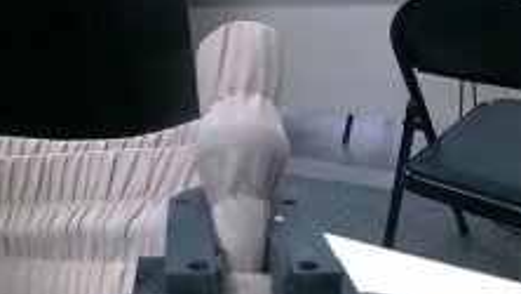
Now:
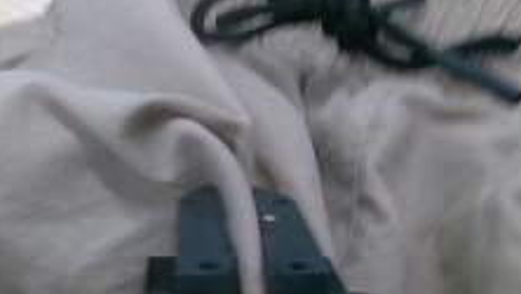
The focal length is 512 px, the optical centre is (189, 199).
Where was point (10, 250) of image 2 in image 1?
out of view
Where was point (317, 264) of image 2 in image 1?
on the gripper
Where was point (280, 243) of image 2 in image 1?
on the gripper
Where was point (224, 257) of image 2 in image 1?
on the gripper
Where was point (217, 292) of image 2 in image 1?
on the gripper
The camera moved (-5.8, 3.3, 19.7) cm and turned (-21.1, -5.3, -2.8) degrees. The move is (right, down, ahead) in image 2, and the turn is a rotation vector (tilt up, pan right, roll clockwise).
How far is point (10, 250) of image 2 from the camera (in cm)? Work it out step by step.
Same point in image 1: out of view, so can't triangulate
Depth by eye ≈ 12.5 cm
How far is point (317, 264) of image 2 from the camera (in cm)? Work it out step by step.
Same point in image 1: it moves with the camera, so can't triangulate
Depth by eye ≈ 8.0 cm
